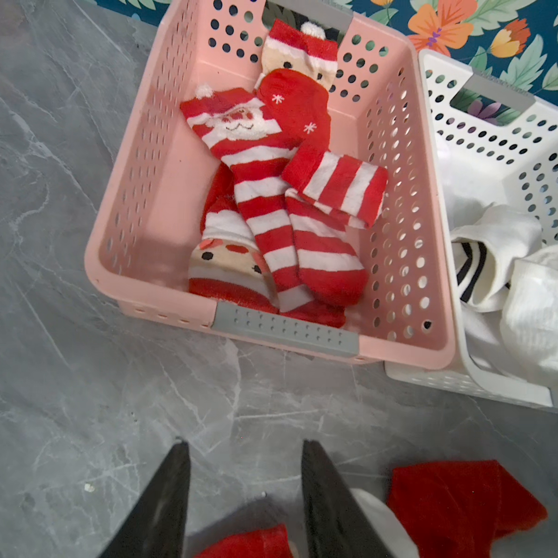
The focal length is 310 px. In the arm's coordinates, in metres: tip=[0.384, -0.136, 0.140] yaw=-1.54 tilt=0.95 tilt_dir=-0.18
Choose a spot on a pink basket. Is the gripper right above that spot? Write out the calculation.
Pink basket: pixel (119, 217)
Spot straight below the gripper: (197, 449)
Error right in the image ≈ -0.061 m
Error up in the image ≈ 0.110 m
Image right, in the arm's axes = (cos(yaw), sin(yaw)) = (cos(-1.54), sin(-1.54)) = (0.031, -1.000)
Image up, in the arm's axes = (-sin(yaw), cos(yaw)) = (1.000, 0.031)
Move = error right × image right + error up × image up = -0.061 × (0.031, -1.000) + 0.110 × (1.000, 0.031) = (0.108, 0.064) m
Goal = tip + move = (0.384, -0.136) + (0.108, 0.064) = (0.492, -0.072) m
Distance to move = √(0.108² + 0.064²) = 0.126 m
Lined up (within 0.02 m)? 0.126 ≥ 0.02, so no
